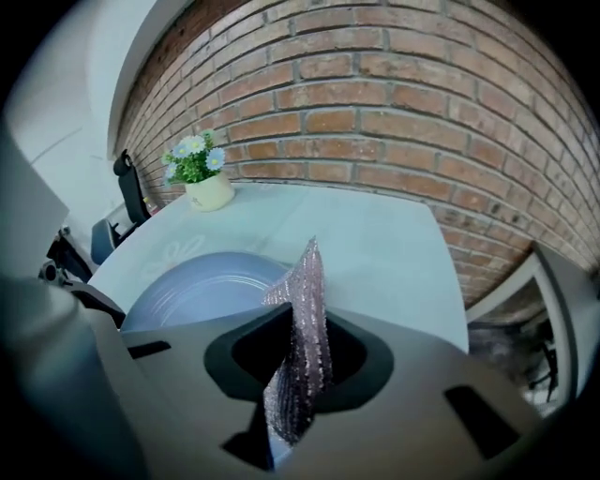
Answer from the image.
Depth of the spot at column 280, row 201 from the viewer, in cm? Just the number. 31.0
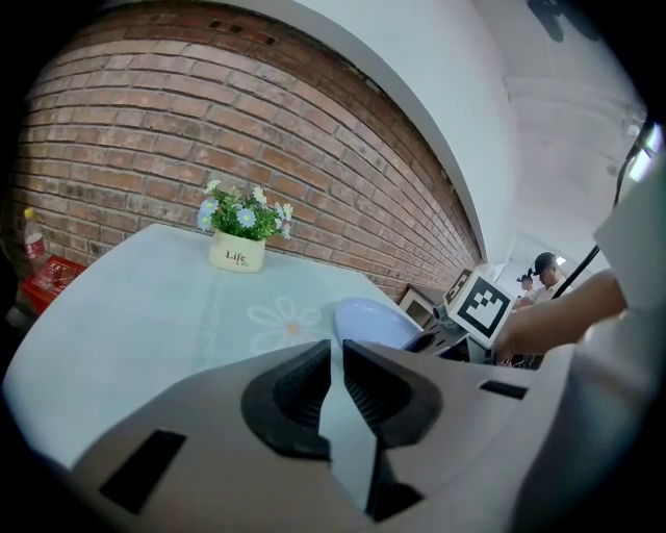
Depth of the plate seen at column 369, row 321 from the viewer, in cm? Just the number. 35.2
